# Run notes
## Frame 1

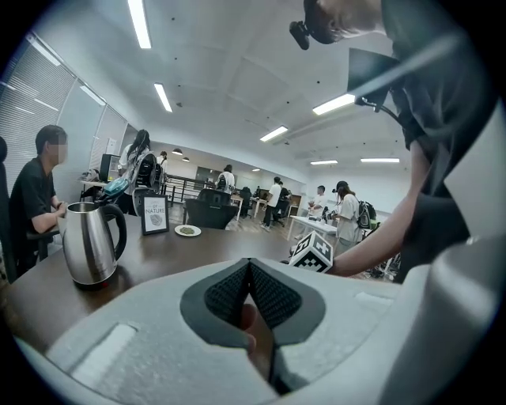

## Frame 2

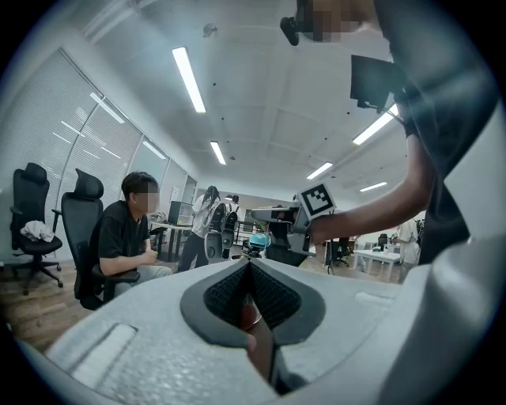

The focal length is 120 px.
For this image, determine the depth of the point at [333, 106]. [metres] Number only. 1.92
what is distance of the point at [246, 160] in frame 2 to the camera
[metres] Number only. 4.87
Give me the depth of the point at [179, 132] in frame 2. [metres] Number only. 2.87
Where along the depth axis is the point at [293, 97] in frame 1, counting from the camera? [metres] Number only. 2.38
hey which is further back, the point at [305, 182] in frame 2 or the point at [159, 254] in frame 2 point at [305, 182] in frame 2
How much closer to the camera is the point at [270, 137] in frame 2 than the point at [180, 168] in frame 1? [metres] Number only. 1.25
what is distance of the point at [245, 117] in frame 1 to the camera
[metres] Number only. 3.67
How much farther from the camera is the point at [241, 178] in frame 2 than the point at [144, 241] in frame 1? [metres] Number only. 4.41
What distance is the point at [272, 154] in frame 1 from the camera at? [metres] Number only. 4.83
